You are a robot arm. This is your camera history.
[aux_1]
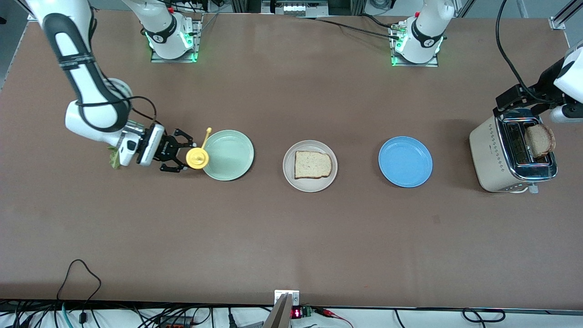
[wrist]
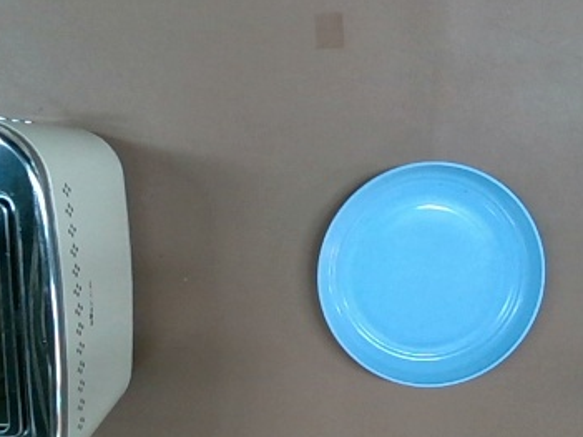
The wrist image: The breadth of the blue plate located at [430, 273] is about 7.9 in.
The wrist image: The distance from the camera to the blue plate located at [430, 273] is 22.5 in.
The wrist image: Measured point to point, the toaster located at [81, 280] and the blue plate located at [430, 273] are 11.5 in apart.
